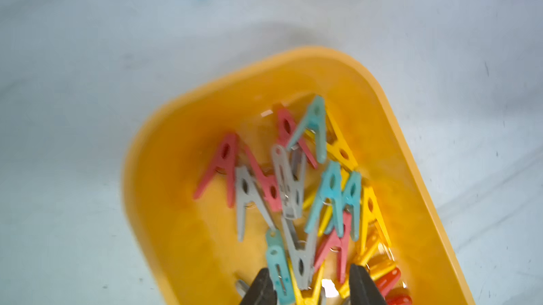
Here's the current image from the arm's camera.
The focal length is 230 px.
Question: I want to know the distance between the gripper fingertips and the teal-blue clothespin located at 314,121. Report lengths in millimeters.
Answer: 100mm away.

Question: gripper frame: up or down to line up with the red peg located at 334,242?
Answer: In gripper coordinates, the vertical direction toward the red peg located at 334,242 is down.

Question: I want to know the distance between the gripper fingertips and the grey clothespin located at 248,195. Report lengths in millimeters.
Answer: 87mm away.

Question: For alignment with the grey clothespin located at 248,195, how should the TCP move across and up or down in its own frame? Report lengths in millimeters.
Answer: It's 41mm left and 20mm down in the gripper's frame.

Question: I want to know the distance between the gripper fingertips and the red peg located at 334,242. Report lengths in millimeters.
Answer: 87mm away.

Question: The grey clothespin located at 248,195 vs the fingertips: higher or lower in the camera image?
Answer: The grey clothespin located at 248,195 is higher in the camera image.

